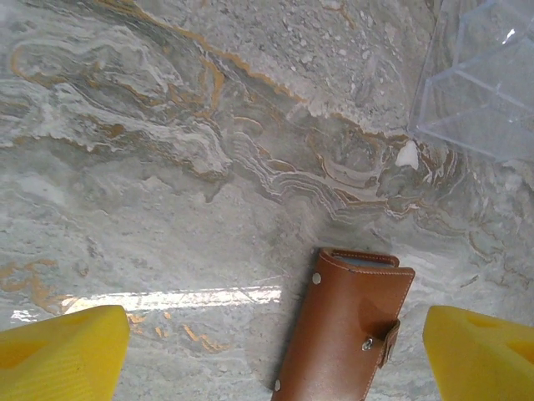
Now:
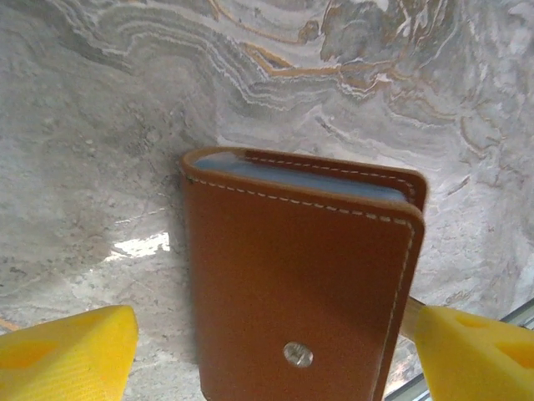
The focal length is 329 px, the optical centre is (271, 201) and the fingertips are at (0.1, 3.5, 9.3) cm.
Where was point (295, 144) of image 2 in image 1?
[356, 244]
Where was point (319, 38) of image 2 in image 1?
[376, 185]
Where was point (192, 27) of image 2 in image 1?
[312, 181]
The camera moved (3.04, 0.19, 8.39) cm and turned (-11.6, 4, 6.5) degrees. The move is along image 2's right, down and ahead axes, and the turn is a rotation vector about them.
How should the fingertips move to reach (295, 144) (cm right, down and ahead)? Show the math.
In image 1: (356, 244)
Lens distortion: small
Corrected for the turn = (356, 244) rotated by (11.6, -4, -6.5) degrees = (332, 169)
Disparity in x = 332 − 295 = 37 px
Pixels from centre = 332 − 271 = 61 px
Depth = (focal length × move right − pixels from centre × move ahead) ÷ disparity = (329 × 3.04 − 61 × 8.39) ÷ 37 = (1000.16 − 511.79) ÷ 37 = 488.37 ÷ 37 = 13.2 cm
Right of the camera = (x − centre x) × depth ÷ focal length = (295 − 271) × 13.2 ÷ 329 = 1.0 cm
Down from the camera = (y − centre y) × depth ÷ focal length = (144 − 201) × 13.2 ÷ 329 = -2.3 cm
From the fingertips = (right, down, depth) − fingertips = (1.0, -2.3, 13.2) − (0.1, 3.5, 9.3) = (0.9, -5.8, 3.9) cm
Would the fingertips close on that exact spot? no
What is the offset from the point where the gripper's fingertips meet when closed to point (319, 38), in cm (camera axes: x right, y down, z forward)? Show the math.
In image 1: (376, 185)
Lens distortion: small
Corrected for the turn = (376, 185) rotated by (11.6, -4, -6.5) degrees = (348, 107)
Disparity in y = 107 − 38 = 69 px
Pixels from centre = 107 − 201 = -94 px
Depth = (focal length × move down − pixels from centre × move ahead) ÷ disparity = (329 × 0.19 − (-94) × 8.39) ÷ 69 = (62.51 − (-788.66)) ÷ 69 = 851.17 ÷ 69 = 12.3 cm
Right of the camera = (x − centre x) × depth ÷ focal length = (319 − 271) × 12.3 ÷ 329 = 1.8 cm
Down from the camera = (y − centre y) × depth ÷ focal length = (38 − 201) × 12.3 ÷ 329 = -6.1 cm
From the fingertips = (right, down, depth) − fingertips = (1.8, -6.1, 12.3) − (0.1, 3.5, 9.3) = (1.7, -9.6, 3.0) cm
Would the fingertips close on that exact spot? no
